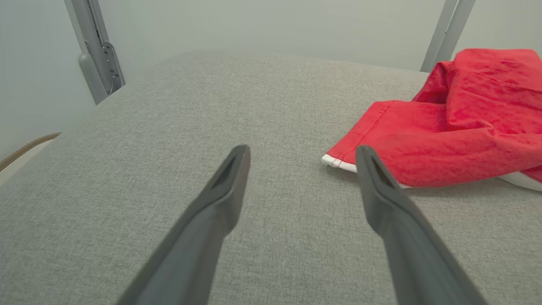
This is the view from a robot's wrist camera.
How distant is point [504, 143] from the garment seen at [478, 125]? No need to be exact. ~3 centimetres.
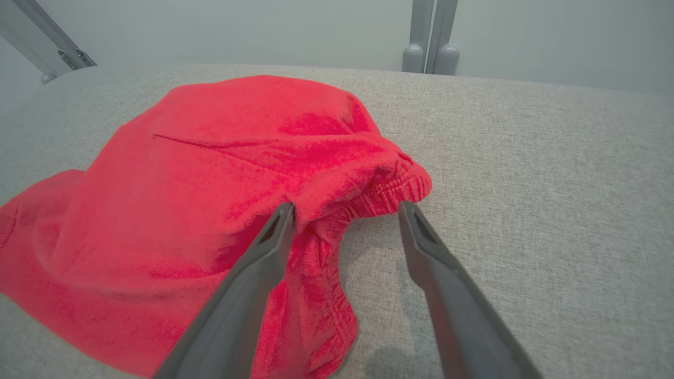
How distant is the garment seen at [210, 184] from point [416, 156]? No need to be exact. ~14 centimetres.
